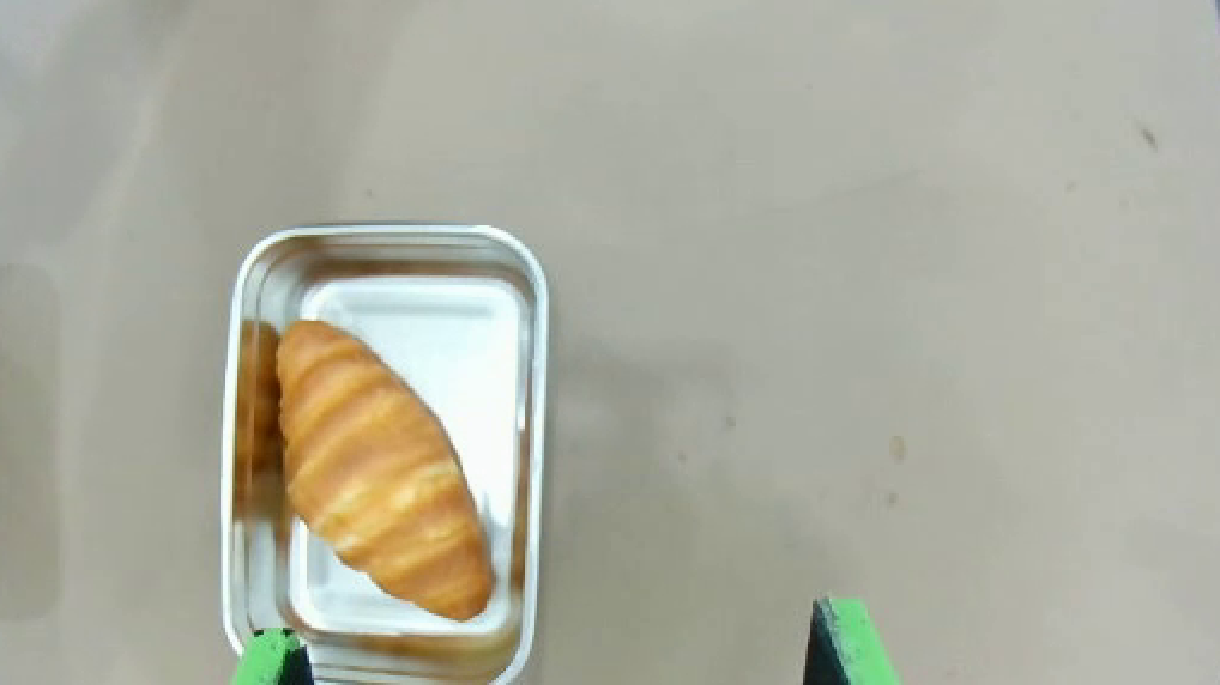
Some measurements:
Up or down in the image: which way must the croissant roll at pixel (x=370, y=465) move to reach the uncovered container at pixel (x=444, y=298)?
up
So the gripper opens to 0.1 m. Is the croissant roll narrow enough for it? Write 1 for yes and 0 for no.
1
